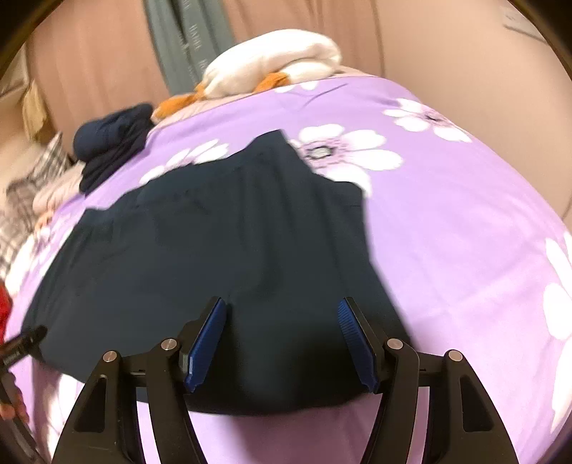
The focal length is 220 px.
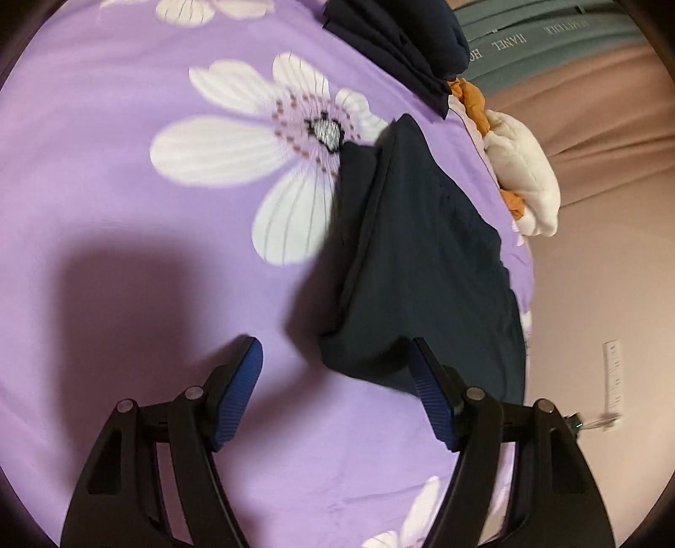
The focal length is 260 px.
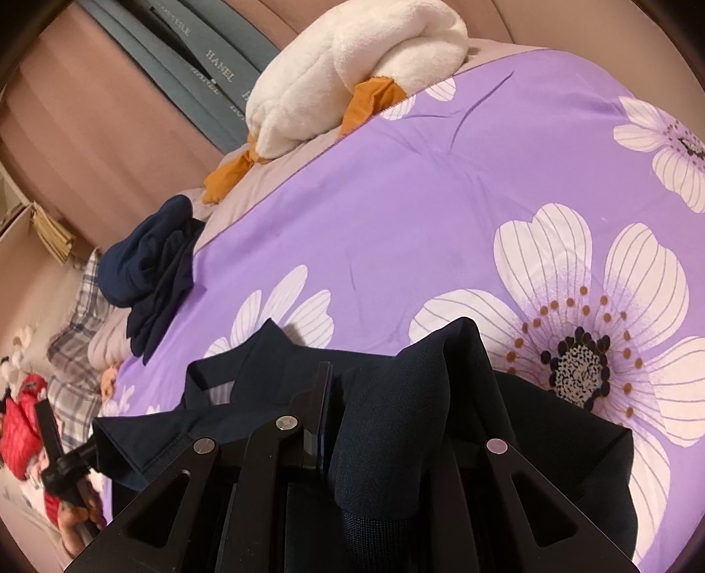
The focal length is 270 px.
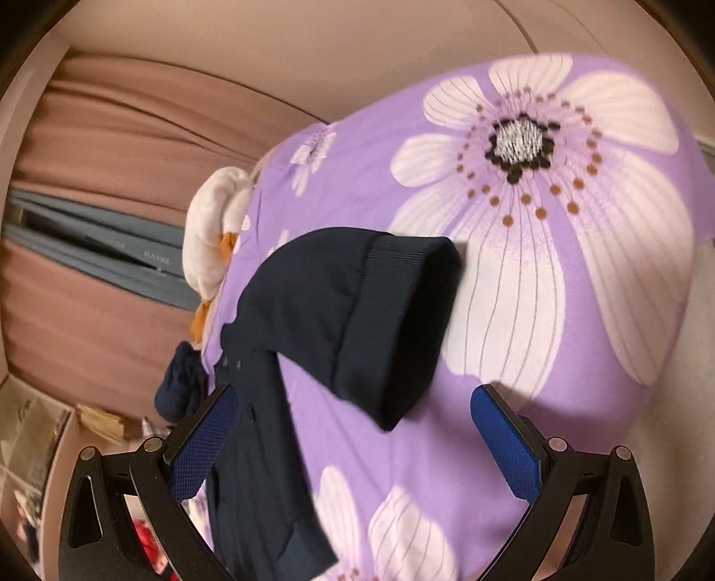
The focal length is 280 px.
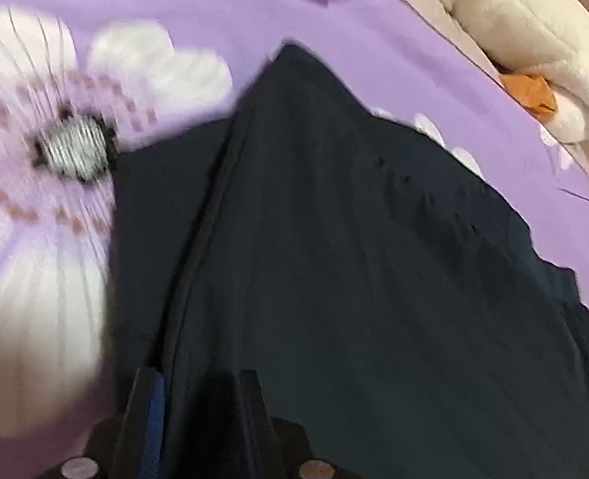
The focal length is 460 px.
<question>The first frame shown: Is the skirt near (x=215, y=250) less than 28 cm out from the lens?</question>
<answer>Yes</answer>
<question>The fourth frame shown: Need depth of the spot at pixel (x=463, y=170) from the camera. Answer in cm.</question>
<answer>15.6</answer>
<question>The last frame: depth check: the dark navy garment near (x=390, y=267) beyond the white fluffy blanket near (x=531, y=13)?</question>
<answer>No</answer>
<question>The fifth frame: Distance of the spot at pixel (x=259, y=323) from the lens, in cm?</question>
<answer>17.8</answer>
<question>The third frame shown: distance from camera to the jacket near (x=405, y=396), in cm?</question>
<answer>7.9</answer>
